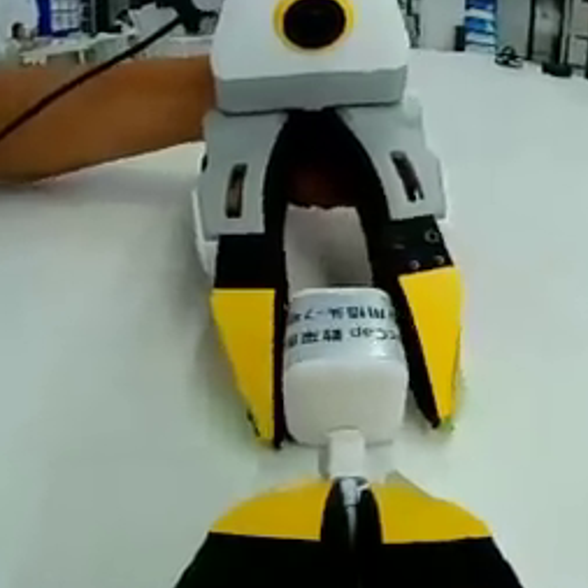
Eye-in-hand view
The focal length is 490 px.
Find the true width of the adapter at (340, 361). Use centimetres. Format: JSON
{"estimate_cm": 3.3}

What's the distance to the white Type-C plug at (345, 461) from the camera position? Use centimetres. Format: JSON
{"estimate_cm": 12.9}

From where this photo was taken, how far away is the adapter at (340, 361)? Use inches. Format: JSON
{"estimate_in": 5.2}

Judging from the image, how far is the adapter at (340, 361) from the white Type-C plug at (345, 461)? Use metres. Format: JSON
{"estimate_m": 0.029}

